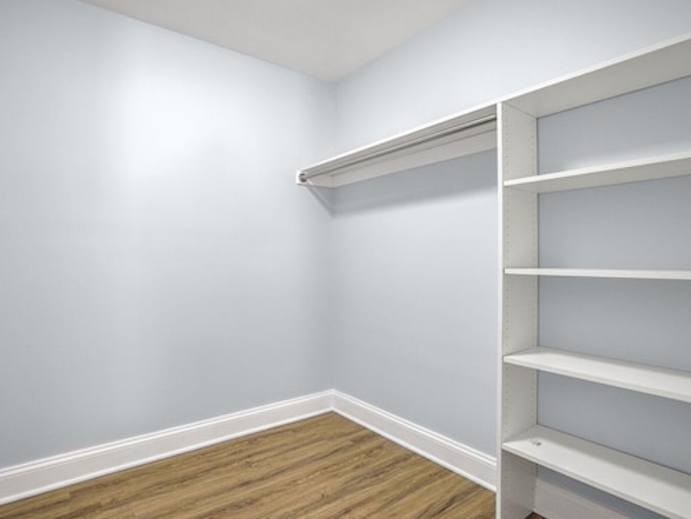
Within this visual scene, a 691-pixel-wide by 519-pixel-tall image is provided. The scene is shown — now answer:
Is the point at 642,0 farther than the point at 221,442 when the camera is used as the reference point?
No

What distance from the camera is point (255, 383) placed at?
2754 mm

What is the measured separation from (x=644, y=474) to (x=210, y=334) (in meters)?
2.33

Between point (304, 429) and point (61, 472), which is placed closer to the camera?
point (61, 472)

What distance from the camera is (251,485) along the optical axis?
207cm

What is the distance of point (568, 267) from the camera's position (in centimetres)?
177

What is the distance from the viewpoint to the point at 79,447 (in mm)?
2110

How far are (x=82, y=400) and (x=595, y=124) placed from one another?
2.94 meters

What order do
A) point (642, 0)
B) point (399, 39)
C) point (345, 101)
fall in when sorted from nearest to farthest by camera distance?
1. point (642, 0)
2. point (399, 39)
3. point (345, 101)

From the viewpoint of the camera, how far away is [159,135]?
2385mm

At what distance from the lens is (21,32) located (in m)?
1.97

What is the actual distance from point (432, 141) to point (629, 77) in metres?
1.02

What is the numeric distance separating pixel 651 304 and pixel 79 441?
288 cm

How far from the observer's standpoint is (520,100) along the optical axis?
1.66 metres

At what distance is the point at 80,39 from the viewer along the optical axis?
2.13 meters

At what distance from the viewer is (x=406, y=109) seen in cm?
258

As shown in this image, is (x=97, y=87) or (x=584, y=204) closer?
(x=584, y=204)

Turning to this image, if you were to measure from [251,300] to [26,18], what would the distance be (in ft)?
6.49

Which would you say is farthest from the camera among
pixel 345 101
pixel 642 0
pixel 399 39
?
pixel 345 101

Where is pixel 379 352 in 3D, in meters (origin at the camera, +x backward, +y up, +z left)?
(-2.78, -0.67, -0.25)

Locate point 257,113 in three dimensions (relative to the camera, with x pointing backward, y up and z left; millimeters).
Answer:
(-2791, 1050, 640)

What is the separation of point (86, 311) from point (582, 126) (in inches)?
106

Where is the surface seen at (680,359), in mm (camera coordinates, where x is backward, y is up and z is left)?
(-1485, -382, -1274)
